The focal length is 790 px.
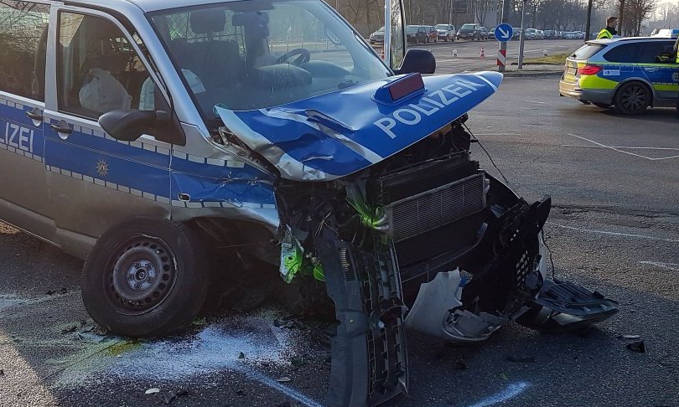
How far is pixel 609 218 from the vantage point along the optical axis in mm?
7254

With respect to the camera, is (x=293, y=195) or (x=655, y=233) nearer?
(x=293, y=195)

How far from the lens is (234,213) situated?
4220 mm

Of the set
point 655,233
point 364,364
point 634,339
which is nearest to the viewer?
point 364,364

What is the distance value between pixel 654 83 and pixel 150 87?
13545mm

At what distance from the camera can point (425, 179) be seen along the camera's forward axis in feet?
14.0

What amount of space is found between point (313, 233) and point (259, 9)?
1941mm

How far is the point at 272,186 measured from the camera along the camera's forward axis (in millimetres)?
4076

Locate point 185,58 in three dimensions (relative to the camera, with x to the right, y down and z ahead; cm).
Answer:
(-90, -85, 464)

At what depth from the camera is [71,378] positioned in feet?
13.4

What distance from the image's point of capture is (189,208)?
14.4 ft

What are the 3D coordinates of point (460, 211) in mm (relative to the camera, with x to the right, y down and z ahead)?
(688, 45, 4488)

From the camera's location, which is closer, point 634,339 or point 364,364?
point 364,364

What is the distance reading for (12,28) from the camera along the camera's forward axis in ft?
18.0

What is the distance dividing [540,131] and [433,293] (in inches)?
386

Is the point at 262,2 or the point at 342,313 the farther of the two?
the point at 262,2

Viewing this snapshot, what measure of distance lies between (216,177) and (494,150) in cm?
742

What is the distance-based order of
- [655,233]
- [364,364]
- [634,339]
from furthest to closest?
[655,233], [634,339], [364,364]

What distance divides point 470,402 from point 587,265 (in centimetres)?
244

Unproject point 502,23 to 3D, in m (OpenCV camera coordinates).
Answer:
(5.15, -5.68, 24.79)

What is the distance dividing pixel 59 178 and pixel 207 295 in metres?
1.38

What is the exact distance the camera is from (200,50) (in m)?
4.73

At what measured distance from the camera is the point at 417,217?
4184 millimetres
